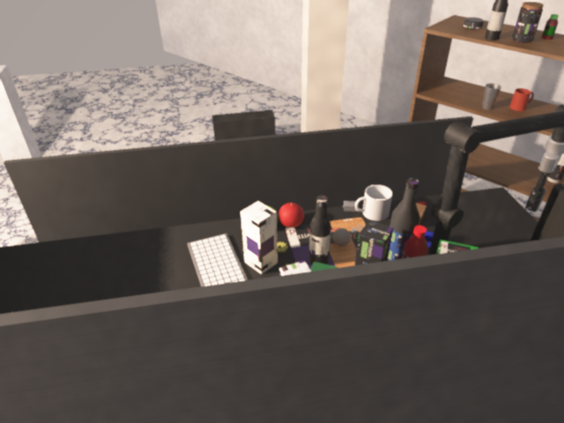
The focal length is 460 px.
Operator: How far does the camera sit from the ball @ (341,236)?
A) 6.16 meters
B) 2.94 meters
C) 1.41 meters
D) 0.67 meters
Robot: C) 1.41 meters
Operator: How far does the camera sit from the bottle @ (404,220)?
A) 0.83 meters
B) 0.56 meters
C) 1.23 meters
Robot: C) 1.23 meters
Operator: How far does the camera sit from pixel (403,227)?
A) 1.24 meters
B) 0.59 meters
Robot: A) 1.24 meters
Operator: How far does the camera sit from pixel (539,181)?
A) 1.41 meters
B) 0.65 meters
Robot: A) 1.41 meters
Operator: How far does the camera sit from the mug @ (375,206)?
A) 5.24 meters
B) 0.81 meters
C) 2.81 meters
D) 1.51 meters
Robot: D) 1.51 meters
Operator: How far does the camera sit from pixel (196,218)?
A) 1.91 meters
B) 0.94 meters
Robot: A) 1.91 meters
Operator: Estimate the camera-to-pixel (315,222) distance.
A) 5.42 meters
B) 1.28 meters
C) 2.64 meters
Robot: B) 1.28 meters
